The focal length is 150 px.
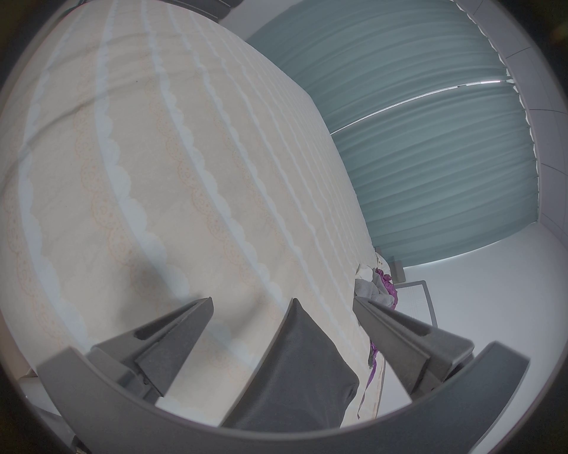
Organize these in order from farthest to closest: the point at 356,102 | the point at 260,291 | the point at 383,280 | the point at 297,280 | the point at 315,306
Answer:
the point at 356,102, the point at 383,280, the point at 315,306, the point at 297,280, the point at 260,291

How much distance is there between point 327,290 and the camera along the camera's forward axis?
0.941 ft

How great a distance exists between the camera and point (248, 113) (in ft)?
0.745

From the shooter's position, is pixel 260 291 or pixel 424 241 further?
pixel 424 241

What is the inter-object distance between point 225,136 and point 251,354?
250mm

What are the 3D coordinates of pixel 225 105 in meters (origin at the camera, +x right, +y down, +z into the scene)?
(-0.087, -0.182, 0.183)

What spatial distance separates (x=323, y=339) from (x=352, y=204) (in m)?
0.787

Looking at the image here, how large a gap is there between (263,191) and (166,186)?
12.4 cm

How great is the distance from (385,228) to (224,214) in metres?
1.758

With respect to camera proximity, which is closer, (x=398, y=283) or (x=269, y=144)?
(x=269, y=144)

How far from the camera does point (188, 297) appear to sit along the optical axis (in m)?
0.100

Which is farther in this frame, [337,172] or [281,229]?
[337,172]

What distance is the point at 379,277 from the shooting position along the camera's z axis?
54.7 centimetres

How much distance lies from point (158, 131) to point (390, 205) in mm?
1728

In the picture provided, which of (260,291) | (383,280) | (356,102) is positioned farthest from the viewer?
(356,102)

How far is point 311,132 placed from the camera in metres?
0.560

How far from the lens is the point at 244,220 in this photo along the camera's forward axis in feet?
0.550

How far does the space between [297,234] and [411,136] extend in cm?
156.5

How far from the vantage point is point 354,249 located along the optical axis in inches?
22.35

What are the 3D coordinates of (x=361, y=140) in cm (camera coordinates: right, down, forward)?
(72.2, -80.9, 122.0)

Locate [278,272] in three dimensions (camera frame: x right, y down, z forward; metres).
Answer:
(-0.006, 0.057, 0.191)

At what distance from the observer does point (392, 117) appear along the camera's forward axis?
0.993 m

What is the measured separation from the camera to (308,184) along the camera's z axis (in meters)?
0.345
